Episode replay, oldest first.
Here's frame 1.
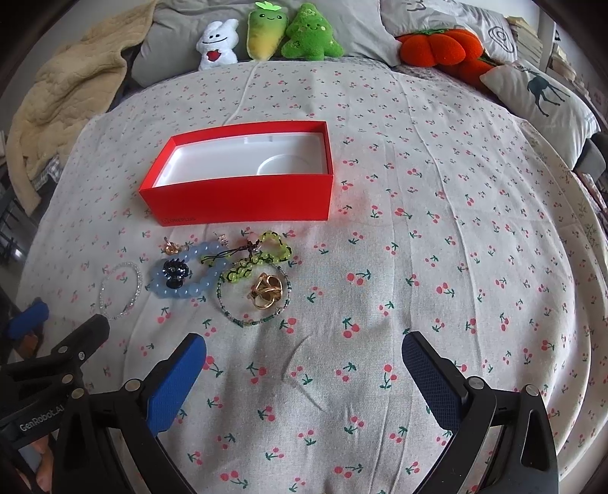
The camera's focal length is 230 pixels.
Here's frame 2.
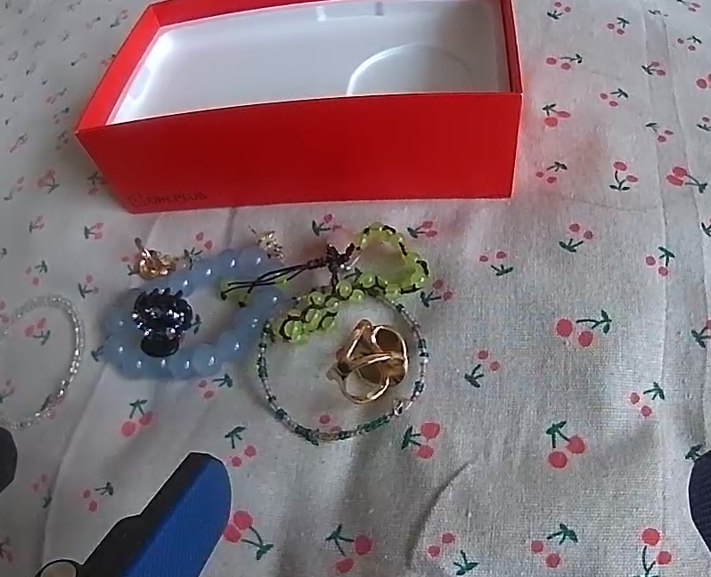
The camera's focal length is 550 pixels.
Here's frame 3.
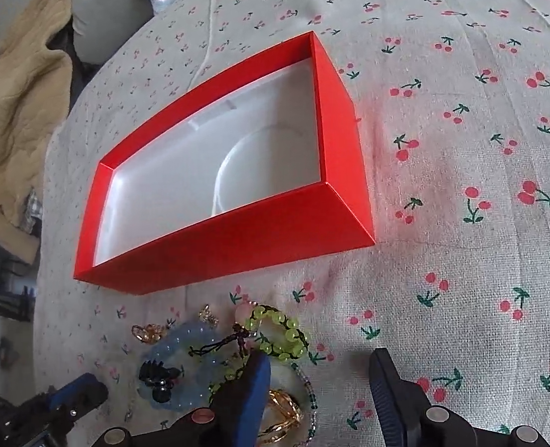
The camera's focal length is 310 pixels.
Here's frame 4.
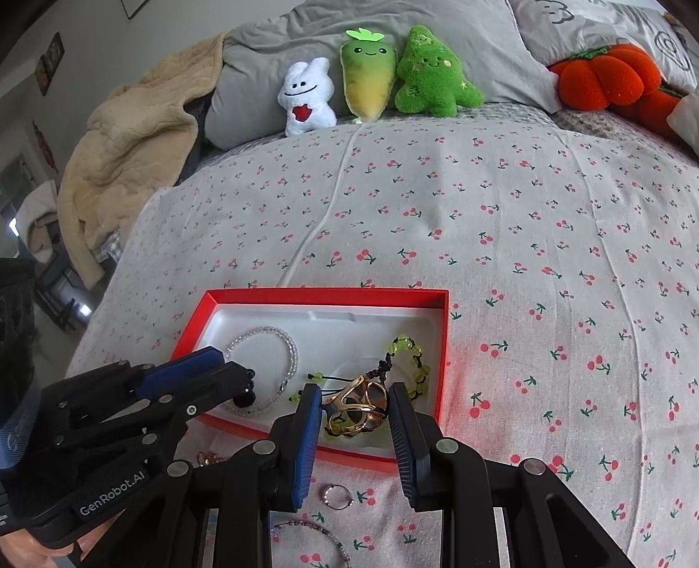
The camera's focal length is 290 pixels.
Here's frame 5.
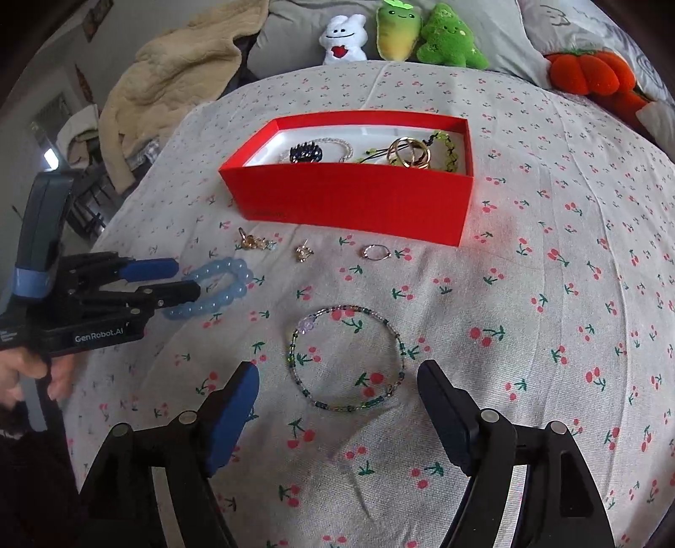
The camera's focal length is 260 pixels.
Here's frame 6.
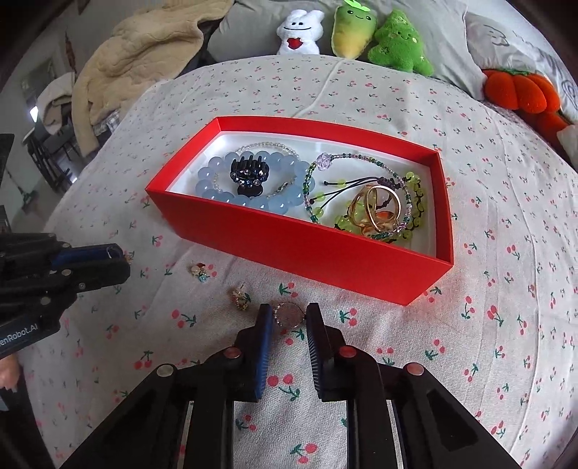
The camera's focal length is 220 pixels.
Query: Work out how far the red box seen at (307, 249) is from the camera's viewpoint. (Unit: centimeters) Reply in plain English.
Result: The red box seen at (307, 249) has a depth from the camera of 10.8 cm.
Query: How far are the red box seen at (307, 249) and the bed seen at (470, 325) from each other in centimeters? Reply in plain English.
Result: Measured point to point, the red box seen at (307, 249) and the bed seen at (470, 325) are 12.0 cm apart.
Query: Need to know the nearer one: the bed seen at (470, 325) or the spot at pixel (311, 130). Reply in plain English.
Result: Checking the bed seen at (470, 325) against the spot at pixel (311, 130), the one with less depth is the bed seen at (470, 325).
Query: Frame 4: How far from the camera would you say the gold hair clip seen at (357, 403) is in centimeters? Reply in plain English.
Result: The estimated depth of the gold hair clip seen at (357, 403) from the camera is 12.4 cm.
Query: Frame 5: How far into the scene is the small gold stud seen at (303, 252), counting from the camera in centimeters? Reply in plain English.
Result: The scene depth at the small gold stud seen at (303, 252) is 17.9 cm.
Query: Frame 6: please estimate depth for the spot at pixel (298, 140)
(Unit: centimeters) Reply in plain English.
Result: The estimated depth of the spot at pixel (298, 140) from the camera is 14.7 cm.
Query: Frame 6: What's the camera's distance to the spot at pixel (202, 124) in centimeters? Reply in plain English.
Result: From the look of it, the spot at pixel (202, 124) is 25.2 cm from the camera.
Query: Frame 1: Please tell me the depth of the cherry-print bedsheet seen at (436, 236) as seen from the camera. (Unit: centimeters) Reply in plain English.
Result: From the lens, the cherry-print bedsheet seen at (436, 236) is about 20.0 cm away.
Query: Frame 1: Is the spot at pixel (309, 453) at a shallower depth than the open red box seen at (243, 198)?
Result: Yep
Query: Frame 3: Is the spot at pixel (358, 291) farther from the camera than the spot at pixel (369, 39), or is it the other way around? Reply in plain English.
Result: Out of the spot at pixel (358, 291) and the spot at pixel (369, 39), the one further from the camera is the spot at pixel (369, 39).
